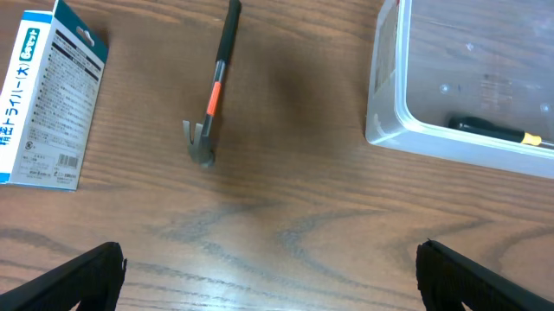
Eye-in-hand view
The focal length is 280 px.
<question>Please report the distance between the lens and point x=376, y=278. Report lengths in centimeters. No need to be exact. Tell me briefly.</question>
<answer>The distance between the lens and point x=376, y=278 is 27 cm.</answer>
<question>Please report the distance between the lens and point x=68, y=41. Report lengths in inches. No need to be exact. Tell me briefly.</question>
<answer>The estimated depth of point x=68, y=41 from the camera is 9 in.</answer>
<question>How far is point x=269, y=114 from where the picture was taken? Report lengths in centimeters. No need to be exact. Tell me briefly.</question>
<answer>The distance between the lens and point x=269, y=114 is 29 cm.</answer>
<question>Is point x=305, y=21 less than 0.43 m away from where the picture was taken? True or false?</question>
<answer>True.</answer>
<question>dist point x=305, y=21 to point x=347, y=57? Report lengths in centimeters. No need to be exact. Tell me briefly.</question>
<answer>As the crow flies, point x=305, y=21 to point x=347, y=57 is 6 cm.</answer>
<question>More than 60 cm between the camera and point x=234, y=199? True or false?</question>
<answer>False.</answer>
